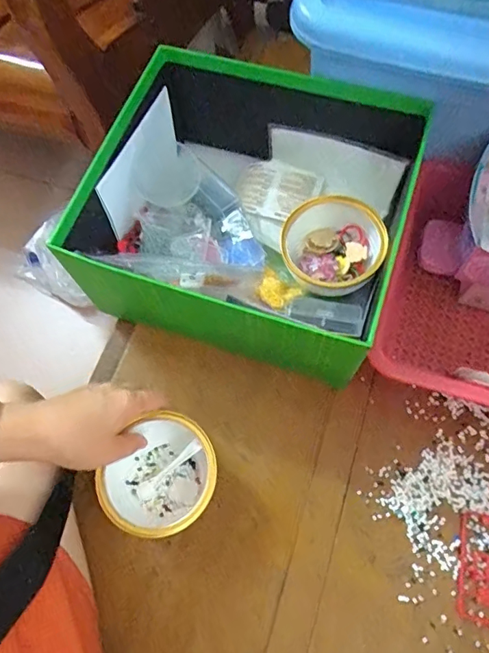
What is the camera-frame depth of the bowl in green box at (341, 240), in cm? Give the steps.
Opposite edges: (280, 246), (388, 246)
Actual span across the line of sight ≈ 10.8 cm
Span in the image = 388 − 280 = 108 px
Focal length ≈ 470 px
Depth = focal length × actual span ÷ span in the image = 470 × 10.8 ÷ 108 = 47.0 cm
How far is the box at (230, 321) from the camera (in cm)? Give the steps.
Opposite edges: (89, 164), (397, 252)
Actual span across the line of sight ≈ 31.6 cm
Span in the image = √((397 − 89)² + (252 − 164)²) = 320 px
Depth = focal length × actual span ÷ span in the image = 470 × 31.6 ÷ 320 = 46.4 cm
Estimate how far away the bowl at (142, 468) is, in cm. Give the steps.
Opposite edges: (156, 412), (156, 539)
Actual span across the line of sight ≈ 11.3 cm
Span in the image = 539 − 412 = 127 px
Depth = focal length × actual span ÷ span in the image = 470 × 11.3 ÷ 127 = 41.8 cm
